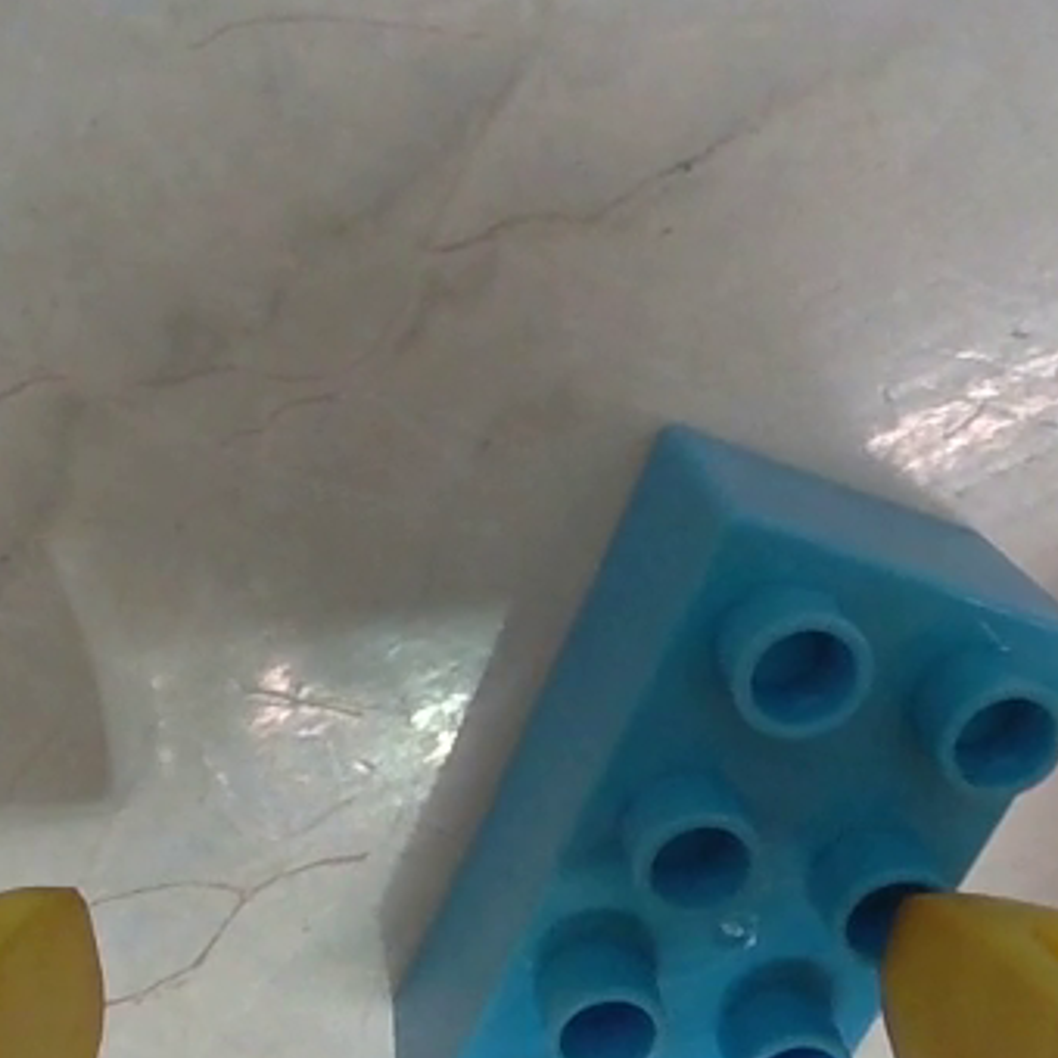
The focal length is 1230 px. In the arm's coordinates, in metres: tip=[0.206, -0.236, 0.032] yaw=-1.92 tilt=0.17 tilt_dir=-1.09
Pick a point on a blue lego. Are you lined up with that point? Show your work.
Blue lego: at (726, 941)
Going straight down, the gripper lands at: (498, 947)
Gap right in the image: about 0.017 m
Gap up in the image: about 0.000 m
Image right, in the arm's axes = (cos(yaw), sin(yaw)) = (cos(-1.92), sin(-1.92)) = (-0.342, -0.940)
Image up, in the arm's axes = (-sin(yaw), cos(yaw)) = (0.940, -0.342)
Move = gap right * image right + gap up * image up = 0.017 * (-0.342, -0.940) + 0.000 * (0.940, -0.342) = (-0.006, -0.016) m
New position = tip + move = (0.206, -0.236) + (-0.006, -0.016) = (0.200, -0.252) m
Distance to move = sqrt((-0.006)^2 + (-0.016)^2) = 0.017 m
Lined up (within 0.02 m)? 0.017 < 0.02, so yes
